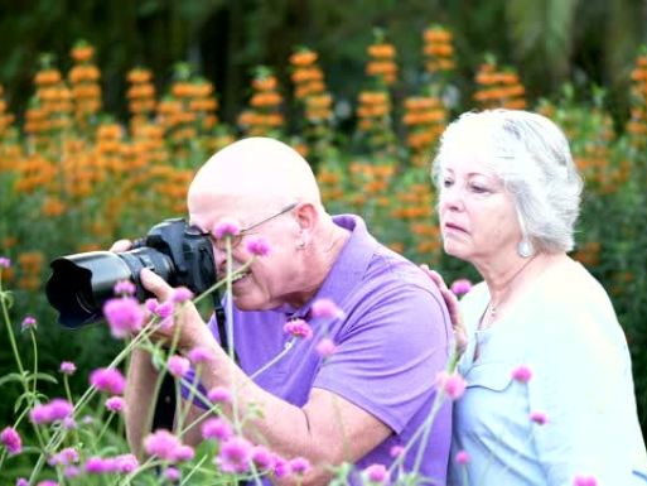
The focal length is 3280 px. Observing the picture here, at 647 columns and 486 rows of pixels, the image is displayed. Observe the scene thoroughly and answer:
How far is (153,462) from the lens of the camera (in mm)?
4016

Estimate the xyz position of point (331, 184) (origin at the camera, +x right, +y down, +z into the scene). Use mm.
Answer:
(26, -197, 11117)

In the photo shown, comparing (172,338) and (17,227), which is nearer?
(172,338)

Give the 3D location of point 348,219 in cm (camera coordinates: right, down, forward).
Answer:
(4, -4, 560)

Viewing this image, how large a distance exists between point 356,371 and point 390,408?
8cm

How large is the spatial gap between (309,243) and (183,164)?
22.5ft

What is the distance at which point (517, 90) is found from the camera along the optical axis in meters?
11.7

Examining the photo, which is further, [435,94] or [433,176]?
[435,94]

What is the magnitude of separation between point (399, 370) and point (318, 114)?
6.76 m

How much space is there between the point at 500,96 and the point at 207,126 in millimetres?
1409

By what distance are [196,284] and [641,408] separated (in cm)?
498

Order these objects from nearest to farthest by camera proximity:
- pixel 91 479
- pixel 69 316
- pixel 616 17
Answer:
pixel 91 479 → pixel 69 316 → pixel 616 17

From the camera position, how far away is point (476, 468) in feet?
18.1

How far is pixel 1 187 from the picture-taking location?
11.2 metres

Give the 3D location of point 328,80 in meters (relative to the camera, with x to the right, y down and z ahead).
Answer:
(0.03, -1.00, 20.20)

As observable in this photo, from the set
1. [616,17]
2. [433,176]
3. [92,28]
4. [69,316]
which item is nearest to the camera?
[69,316]

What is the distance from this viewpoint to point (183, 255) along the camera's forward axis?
16.6 feet

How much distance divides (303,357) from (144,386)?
1.02 ft

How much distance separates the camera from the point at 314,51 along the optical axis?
1870cm

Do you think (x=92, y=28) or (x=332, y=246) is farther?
(x=92, y=28)

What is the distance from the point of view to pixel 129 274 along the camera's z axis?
484 centimetres

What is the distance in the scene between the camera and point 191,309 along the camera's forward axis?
464cm

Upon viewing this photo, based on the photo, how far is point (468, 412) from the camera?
5484 mm
